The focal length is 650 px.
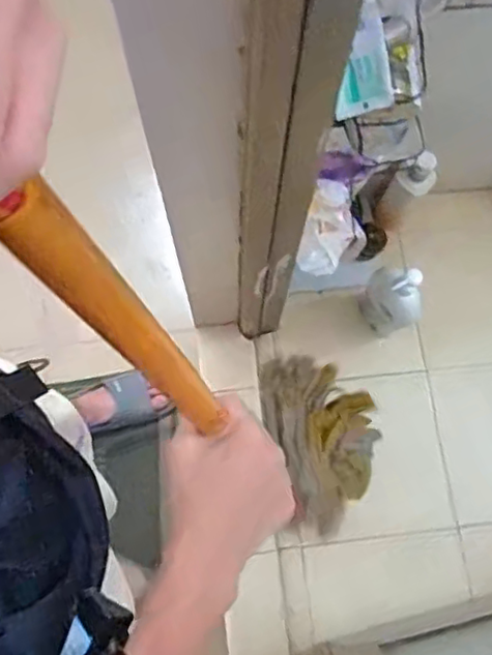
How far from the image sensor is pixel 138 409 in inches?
55.21

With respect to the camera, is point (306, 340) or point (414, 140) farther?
point (306, 340)

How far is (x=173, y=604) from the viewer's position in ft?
1.320

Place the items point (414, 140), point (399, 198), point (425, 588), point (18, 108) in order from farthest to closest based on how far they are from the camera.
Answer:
point (399, 198)
point (425, 588)
point (414, 140)
point (18, 108)

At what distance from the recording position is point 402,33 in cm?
63.0

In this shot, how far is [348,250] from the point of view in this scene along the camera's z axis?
1.017 m

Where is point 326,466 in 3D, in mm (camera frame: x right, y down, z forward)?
(154, 264, 1273)

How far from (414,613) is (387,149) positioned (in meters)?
0.820

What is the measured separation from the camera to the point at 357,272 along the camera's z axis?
1381 millimetres

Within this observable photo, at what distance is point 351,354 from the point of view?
4.408 ft

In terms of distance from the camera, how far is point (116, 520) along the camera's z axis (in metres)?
1.348

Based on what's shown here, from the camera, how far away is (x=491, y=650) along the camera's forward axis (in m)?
0.984

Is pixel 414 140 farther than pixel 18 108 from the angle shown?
Yes

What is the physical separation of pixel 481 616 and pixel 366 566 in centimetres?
20.4

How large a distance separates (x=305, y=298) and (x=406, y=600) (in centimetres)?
59.3

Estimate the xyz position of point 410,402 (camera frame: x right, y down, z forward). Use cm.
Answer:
(32.9, 14.7, 132.5)

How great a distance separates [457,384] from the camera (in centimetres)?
134.8

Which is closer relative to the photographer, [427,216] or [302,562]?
[302,562]

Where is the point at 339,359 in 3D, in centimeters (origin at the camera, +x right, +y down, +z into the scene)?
(19.0, 6.4, 134.3)

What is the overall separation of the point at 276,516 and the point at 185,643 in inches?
4.29

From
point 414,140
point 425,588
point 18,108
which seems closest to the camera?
point 18,108

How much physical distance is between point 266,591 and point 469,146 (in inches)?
36.76

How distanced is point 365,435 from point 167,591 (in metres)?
0.946
